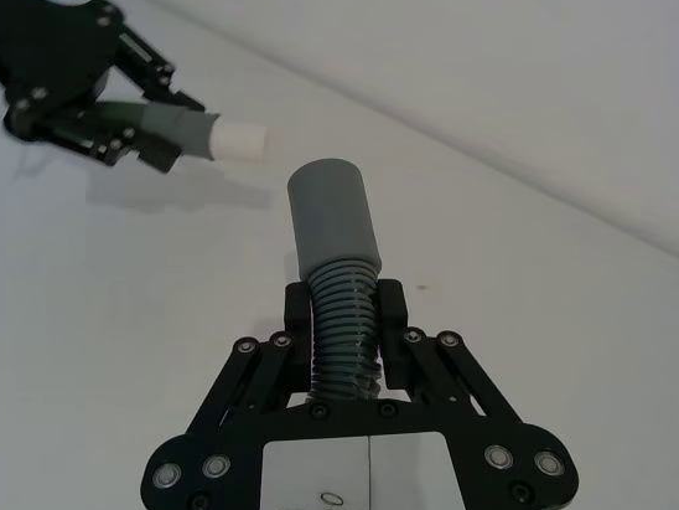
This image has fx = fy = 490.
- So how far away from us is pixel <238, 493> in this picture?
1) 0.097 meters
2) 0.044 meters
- 1
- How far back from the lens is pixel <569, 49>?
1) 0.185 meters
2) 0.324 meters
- 2
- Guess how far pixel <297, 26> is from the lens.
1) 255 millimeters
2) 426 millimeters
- 2
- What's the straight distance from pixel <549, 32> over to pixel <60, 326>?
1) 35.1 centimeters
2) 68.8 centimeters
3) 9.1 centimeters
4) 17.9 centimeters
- 1
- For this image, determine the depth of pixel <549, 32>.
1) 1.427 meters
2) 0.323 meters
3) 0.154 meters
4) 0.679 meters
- 2
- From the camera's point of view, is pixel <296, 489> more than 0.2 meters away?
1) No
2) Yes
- 1
